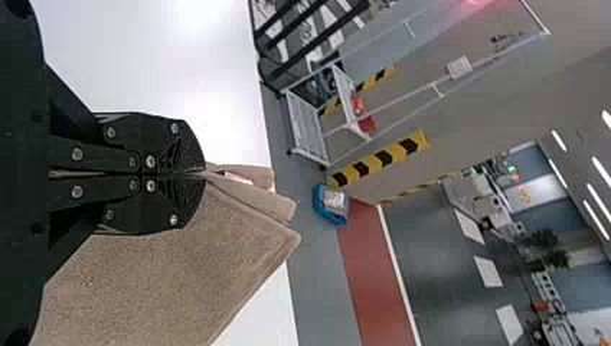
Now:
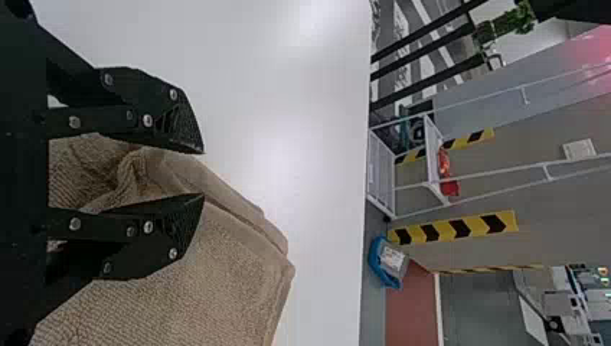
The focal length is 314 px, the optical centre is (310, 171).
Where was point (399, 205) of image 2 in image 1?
[330, 152]
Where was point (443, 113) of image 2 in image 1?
[349, 58]
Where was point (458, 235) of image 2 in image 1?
[384, 164]
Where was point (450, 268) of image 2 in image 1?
[386, 196]
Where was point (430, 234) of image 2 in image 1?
[361, 170]
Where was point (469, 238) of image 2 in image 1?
[393, 164]
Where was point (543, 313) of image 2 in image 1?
[476, 217]
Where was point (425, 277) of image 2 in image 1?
[369, 210]
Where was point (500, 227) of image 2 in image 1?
[414, 146]
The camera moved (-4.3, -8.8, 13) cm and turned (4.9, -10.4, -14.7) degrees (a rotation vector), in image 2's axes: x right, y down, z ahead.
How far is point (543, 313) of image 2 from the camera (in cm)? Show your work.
Match in image 1: (476, 217)
Lens distortion: small
Without the rotation = (476, 217) rotated by (-4.9, 10.4, 14.7) degrees = (538, 307)
Shift in y = 307 - 313 = -6 px, too small to triangulate
Estimated depth ≈ 638.9 cm
